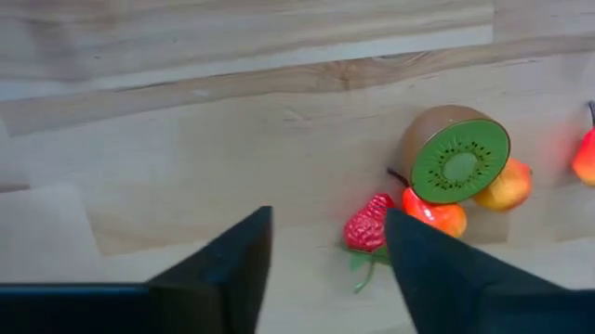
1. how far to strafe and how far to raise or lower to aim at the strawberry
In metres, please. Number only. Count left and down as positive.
(-0.026, 0.025)
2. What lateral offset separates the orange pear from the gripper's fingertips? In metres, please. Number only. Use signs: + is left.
-0.062
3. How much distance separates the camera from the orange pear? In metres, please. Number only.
0.157
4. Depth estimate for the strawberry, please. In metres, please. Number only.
0.155
